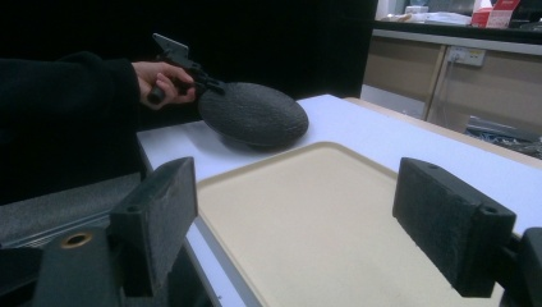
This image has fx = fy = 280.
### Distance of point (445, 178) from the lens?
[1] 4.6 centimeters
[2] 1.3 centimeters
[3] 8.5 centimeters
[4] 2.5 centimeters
[3]

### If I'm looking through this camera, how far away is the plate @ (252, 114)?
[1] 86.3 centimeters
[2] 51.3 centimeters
[2]

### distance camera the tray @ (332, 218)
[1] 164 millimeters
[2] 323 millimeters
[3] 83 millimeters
[2]

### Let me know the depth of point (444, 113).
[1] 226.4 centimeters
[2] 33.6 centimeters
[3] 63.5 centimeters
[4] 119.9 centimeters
[4]

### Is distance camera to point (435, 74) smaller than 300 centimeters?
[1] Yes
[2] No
[1]

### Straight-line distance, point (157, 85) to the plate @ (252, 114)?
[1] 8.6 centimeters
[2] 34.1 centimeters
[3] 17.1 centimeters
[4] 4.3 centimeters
[3]

